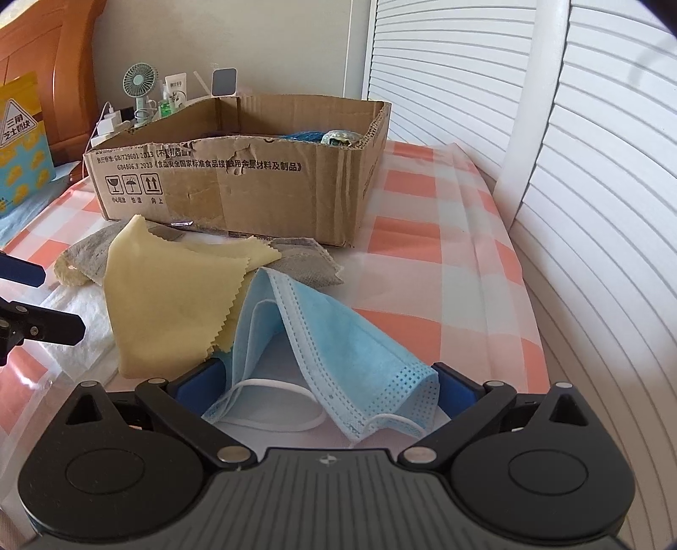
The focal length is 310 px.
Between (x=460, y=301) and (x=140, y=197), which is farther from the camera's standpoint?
(x=140, y=197)

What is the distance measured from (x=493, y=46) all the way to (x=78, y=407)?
0.550 m

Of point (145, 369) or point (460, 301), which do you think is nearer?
point (145, 369)

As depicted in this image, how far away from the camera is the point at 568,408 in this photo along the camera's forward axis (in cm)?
6.6

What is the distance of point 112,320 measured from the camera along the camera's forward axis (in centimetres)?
12.4

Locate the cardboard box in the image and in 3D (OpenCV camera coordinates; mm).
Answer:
(236,182), at (-61, -74, 201)

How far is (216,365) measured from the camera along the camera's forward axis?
12.2cm

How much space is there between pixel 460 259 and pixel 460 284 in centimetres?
3.0

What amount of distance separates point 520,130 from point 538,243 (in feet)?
0.429

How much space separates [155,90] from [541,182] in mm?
1002

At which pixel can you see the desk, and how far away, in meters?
(447, 271), 0.213 meters

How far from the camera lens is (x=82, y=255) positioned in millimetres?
184

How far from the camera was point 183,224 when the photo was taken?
0.238m

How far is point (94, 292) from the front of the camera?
0.178 meters

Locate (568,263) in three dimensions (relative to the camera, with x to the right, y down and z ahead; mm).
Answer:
(240, -27, 245)

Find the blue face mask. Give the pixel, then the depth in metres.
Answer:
(334,339), 0.122 metres

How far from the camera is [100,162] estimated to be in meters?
0.206

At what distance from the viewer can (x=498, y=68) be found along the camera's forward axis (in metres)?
0.314

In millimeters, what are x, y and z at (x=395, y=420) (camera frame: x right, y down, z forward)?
(24, 46, 103)
